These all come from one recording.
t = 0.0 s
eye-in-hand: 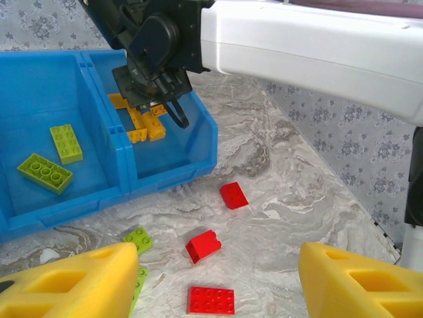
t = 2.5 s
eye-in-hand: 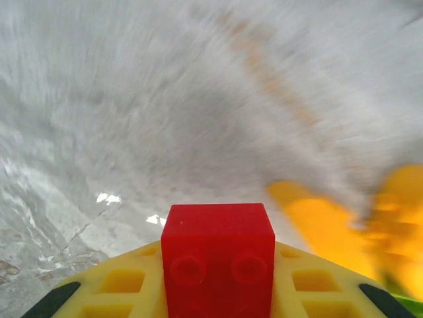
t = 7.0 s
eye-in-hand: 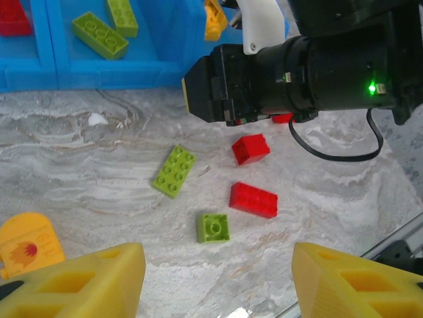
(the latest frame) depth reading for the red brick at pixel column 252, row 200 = 34 centimetres.
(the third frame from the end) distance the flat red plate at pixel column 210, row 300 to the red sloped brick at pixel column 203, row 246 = 7 centimetres.
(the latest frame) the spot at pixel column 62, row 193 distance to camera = 26 centimetres.
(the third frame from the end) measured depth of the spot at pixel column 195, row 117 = 45 centimetres.
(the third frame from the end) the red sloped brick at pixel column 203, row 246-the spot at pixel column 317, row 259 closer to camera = The spot at pixel column 317, row 259.
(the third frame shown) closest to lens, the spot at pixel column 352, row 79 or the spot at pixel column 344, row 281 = The spot at pixel column 344, row 281.
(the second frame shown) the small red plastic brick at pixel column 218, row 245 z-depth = 7 centimetres.
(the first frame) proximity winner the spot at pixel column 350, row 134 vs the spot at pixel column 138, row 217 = The spot at pixel column 138, row 217.
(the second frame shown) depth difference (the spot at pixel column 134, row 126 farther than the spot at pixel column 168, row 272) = 6 centimetres.
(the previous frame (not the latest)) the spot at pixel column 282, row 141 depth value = 14 centimetres.
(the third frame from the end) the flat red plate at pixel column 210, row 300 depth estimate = 35 centimetres.
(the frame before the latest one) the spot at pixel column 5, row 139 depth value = 13 centimetres.
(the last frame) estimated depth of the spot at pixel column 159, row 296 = 26 centimetres.
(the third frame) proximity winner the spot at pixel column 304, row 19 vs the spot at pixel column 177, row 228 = The spot at pixel column 304, row 19.
